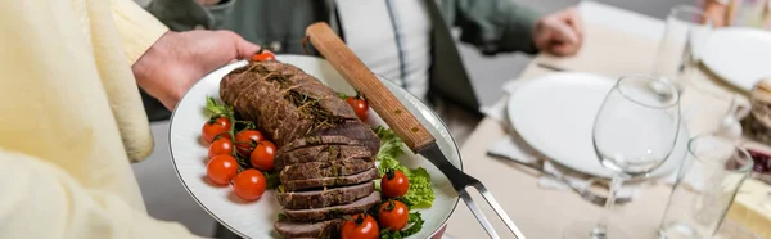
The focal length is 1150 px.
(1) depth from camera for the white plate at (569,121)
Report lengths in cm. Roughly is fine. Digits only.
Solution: 166
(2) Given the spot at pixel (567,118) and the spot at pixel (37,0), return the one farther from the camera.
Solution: spot at pixel (567,118)
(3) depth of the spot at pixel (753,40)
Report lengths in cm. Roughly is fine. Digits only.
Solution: 194
